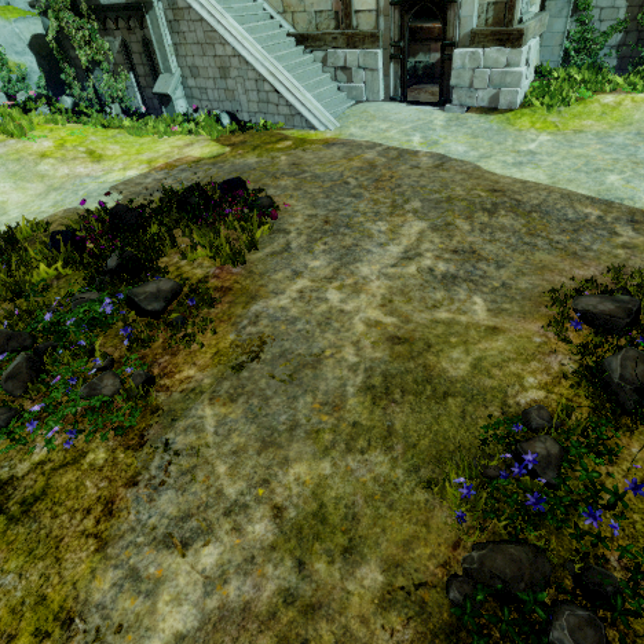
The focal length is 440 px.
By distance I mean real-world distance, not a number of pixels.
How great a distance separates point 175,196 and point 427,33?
9533 mm

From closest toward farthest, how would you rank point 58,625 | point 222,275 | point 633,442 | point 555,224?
point 58,625, point 633,442, point 222,275, point 555,224

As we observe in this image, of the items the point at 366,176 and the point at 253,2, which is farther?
the point at 253,2

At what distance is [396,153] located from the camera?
9.17 metres

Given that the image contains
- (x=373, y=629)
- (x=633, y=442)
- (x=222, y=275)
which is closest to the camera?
(x=373, y=629)

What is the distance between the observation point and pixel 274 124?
37.2ft

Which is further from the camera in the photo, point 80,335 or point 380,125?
point 380,125

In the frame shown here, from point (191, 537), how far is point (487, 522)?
6.84 feet

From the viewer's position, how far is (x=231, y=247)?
648 centimetres

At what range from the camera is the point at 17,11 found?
15401mm

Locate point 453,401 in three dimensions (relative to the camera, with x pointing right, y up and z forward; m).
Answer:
(1.19, -0.70, 3.95)

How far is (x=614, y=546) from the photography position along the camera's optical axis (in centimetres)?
280

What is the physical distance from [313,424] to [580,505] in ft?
6.83

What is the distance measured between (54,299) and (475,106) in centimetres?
1025

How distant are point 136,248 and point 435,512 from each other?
5.36m

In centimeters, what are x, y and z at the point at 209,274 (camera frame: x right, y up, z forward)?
(-150, 67, 603)

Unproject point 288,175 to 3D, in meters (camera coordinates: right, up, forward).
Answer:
(-0.66, 2.97, 8.70)

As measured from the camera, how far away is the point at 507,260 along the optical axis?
230 inches

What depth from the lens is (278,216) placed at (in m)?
7.25

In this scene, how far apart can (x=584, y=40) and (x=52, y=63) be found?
18398 mm

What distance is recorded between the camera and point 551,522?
9.75 feet

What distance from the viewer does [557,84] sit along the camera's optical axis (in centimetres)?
1053

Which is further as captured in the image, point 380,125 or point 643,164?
point 380,125
